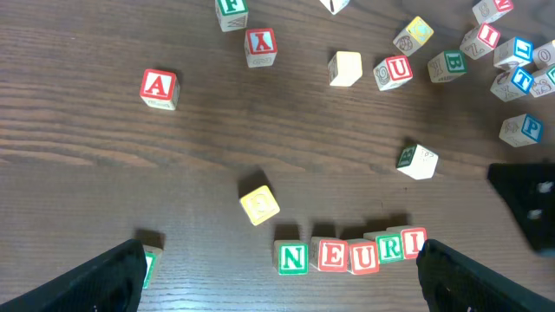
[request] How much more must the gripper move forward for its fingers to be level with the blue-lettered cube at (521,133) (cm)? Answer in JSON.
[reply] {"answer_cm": 26.3}
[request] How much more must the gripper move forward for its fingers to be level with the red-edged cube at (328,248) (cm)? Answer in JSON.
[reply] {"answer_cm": 14.4}
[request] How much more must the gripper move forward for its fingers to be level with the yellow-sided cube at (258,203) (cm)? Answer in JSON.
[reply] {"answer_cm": 15.9}
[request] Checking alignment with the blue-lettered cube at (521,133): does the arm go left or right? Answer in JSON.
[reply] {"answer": "right"}
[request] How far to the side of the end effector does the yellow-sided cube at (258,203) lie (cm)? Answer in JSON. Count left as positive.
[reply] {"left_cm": 2.0}
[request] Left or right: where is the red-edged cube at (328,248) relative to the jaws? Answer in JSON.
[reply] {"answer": "right"}
